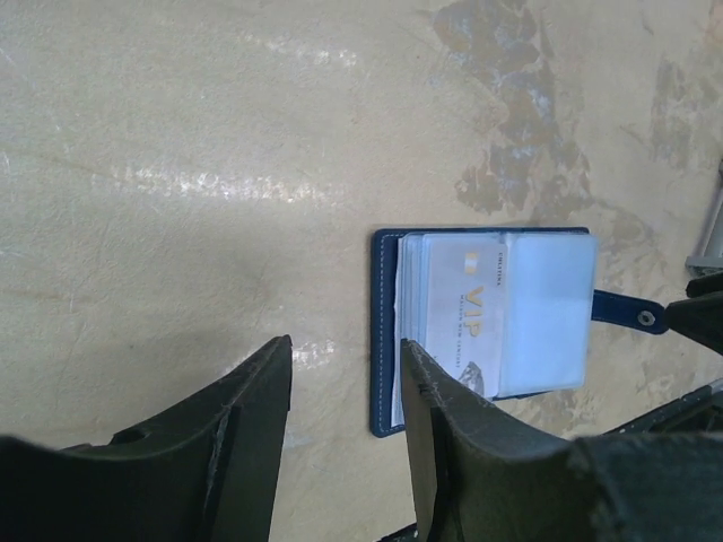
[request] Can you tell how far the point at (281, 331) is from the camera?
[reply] Depth: 18.8 cm.
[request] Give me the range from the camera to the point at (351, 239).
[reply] 20.2 cm.
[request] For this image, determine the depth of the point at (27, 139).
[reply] That's 13.5 cm.
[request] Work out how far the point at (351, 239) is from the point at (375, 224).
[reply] I get 1.5 cm.
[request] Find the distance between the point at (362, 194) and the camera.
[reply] Its depth is about 20.3 cm.
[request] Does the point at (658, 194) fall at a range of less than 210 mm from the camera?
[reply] No.
